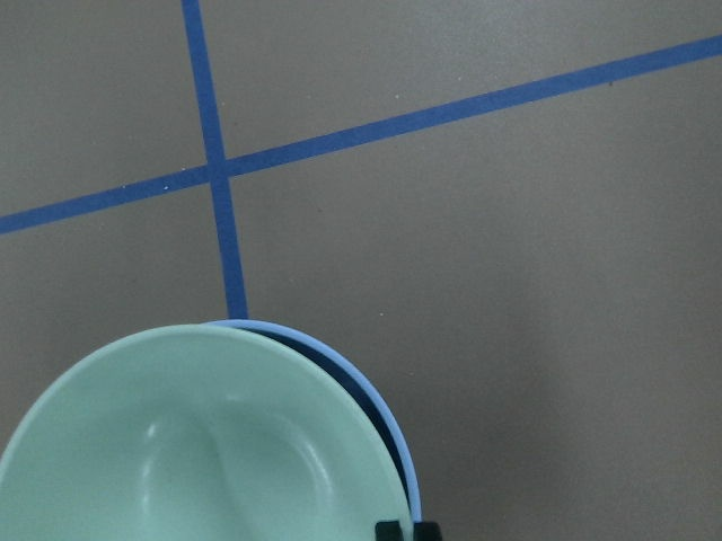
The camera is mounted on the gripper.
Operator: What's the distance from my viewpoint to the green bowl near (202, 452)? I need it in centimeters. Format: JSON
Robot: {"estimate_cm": 20.1}
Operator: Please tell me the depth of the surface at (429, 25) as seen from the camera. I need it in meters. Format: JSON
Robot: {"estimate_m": 0.268}
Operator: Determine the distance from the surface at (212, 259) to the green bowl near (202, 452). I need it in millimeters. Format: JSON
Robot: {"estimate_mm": 97}
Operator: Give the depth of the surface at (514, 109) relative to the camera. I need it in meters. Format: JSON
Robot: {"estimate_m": 0.253}
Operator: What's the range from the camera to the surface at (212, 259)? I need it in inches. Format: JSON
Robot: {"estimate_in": 10.3}
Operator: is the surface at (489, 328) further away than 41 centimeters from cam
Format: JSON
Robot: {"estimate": false}
